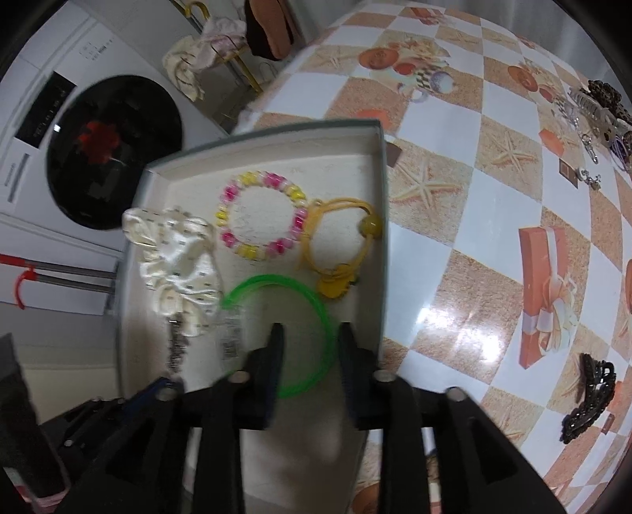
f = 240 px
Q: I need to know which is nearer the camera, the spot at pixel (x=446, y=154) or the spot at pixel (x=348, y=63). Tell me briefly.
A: The spot at pixel (x=446, y=154) is nearer.
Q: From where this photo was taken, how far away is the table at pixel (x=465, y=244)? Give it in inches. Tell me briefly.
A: Somewhere near 5.1 inches.
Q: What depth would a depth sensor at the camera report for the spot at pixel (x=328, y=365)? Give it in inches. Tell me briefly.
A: Approximately 5.4 inches.
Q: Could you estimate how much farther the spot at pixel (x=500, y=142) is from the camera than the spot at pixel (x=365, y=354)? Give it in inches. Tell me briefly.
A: by 1.4 inches
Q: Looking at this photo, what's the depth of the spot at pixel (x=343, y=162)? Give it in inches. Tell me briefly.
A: Depth: 6.3 inches.
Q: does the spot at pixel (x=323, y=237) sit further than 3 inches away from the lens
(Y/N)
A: Y
